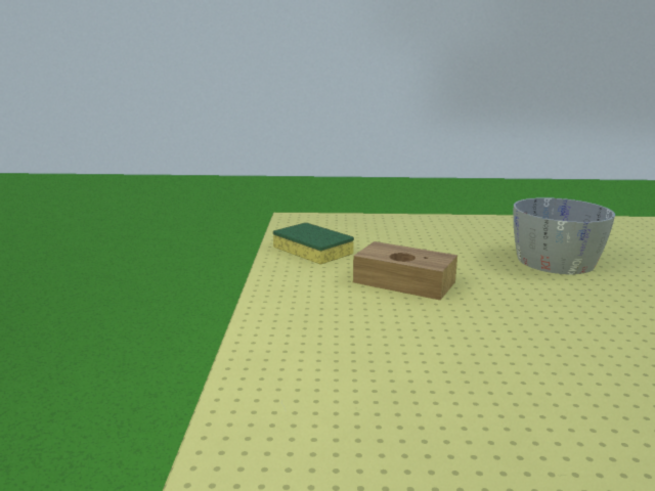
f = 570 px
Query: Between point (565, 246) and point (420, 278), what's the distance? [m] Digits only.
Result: 0.19
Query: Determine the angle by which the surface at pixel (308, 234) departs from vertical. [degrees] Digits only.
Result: 90
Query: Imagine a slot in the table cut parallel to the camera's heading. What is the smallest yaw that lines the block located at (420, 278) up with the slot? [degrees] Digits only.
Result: 63
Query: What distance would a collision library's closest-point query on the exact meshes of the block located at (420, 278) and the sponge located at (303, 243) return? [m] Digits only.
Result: 0.05
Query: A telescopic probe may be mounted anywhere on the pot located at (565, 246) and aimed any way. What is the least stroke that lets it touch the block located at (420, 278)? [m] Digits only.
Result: 0.11
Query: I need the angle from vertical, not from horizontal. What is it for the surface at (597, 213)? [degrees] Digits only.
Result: 4
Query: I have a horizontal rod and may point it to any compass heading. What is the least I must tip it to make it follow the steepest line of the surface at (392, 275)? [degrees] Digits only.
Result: 90
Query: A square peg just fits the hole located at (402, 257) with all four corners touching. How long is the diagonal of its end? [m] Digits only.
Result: 0.03
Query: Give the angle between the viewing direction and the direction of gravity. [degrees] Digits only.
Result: 71
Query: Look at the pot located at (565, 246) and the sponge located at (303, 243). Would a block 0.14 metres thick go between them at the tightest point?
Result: yes
